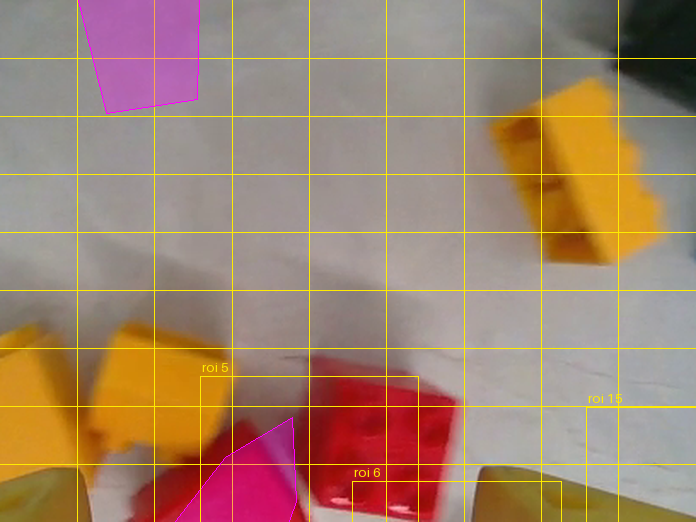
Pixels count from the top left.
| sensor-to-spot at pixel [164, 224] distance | 18.9 cm |
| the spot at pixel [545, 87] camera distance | 21.6 cm |
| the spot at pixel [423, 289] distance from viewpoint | 20.8 cm |
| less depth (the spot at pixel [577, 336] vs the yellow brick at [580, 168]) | The yellow brick at [580, 168] |
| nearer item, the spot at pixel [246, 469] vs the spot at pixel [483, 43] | The spot at pixel [246, 469] |
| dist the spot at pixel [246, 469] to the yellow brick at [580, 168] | 11.7 cm |
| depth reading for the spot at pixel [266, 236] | 19.6 cm |
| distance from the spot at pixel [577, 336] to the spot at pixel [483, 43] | 9.6 cm |
